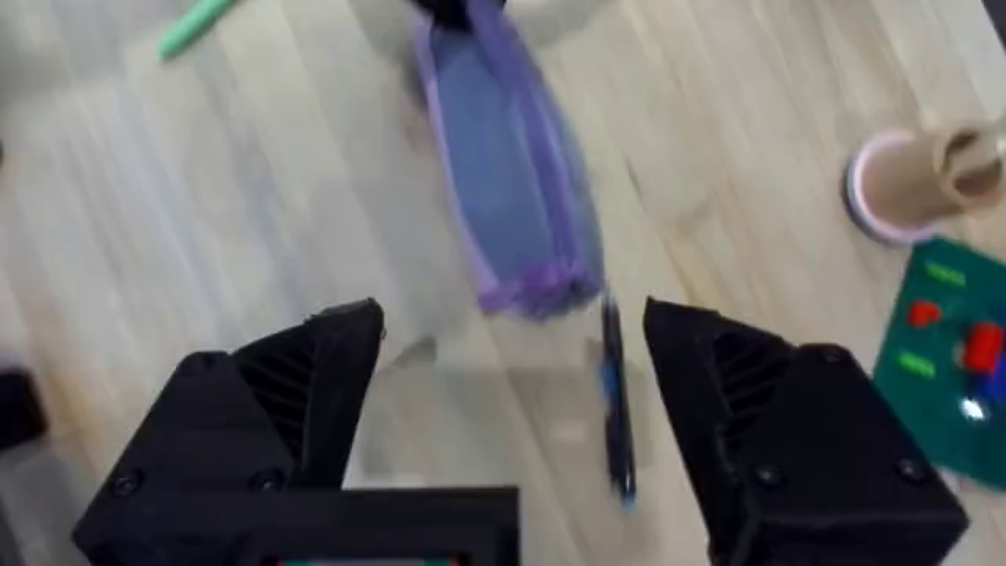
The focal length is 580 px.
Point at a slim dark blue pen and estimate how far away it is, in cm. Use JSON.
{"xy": [613, 412], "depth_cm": 38.5}
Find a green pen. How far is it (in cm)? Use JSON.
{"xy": [198, 24], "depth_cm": 37.9}
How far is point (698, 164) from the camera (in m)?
0.410
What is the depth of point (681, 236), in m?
0.404
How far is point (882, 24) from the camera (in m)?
0.434
